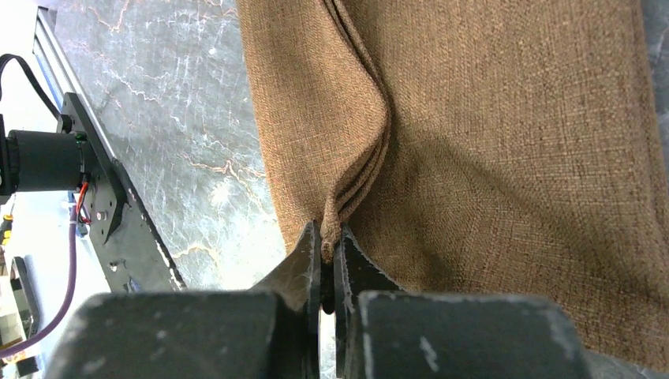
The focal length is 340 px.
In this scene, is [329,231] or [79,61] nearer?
[329,231]

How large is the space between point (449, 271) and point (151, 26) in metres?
0.308

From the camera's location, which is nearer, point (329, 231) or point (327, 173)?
point (329, 231)

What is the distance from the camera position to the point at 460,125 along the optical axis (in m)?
0.123

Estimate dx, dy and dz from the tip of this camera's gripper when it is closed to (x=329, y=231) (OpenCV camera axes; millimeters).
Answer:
(0, -1, -22)

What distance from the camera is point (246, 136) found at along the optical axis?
0.215 metres

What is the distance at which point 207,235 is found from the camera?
24.7 centimetres

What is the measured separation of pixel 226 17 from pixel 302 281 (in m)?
0.205

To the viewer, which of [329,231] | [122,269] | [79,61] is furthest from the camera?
[79,61]

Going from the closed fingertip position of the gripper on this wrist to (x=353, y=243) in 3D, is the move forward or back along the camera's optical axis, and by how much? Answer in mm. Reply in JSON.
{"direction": "back", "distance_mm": 34}

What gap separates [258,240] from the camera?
212 mm

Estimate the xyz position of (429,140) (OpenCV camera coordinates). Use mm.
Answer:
(37, -19, 131)

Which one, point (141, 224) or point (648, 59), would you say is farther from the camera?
point (141, 224)

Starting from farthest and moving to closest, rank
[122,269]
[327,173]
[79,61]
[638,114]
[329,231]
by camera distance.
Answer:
[79,61] → [122,269] → [327,173] → [329,231] → [638,114]

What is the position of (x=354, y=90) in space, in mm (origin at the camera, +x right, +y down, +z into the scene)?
(9, -43, 147)

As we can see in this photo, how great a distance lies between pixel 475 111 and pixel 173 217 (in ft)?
0.806

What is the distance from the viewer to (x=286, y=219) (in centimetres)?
16.2

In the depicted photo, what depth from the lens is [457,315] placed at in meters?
0.033

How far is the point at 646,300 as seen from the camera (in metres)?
0.094

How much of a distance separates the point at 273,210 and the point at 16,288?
70.5 centimetres

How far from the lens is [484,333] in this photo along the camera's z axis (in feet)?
0.104

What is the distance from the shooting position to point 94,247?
0.386 m

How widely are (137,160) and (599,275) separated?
0.344 m

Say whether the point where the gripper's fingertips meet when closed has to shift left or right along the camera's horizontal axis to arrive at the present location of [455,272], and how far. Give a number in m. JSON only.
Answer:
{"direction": "right", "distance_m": 0.047}

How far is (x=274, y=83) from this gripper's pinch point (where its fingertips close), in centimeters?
7.6

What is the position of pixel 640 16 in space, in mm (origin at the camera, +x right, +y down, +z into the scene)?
(86, -49, 95)

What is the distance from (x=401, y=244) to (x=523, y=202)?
48mm
